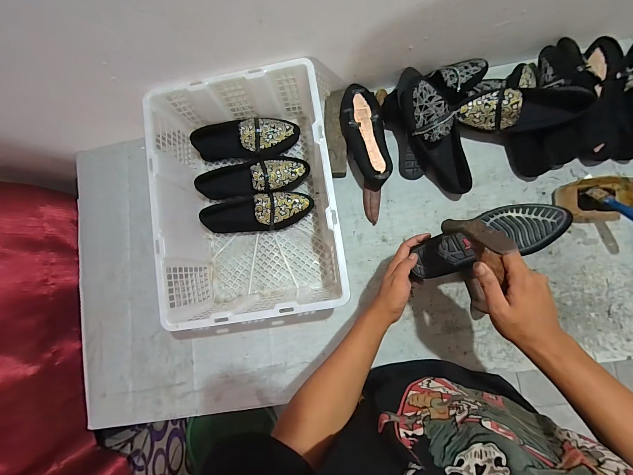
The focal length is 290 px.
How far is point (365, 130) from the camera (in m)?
0.635
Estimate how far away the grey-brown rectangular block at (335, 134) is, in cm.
68.7
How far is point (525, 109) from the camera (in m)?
0.568
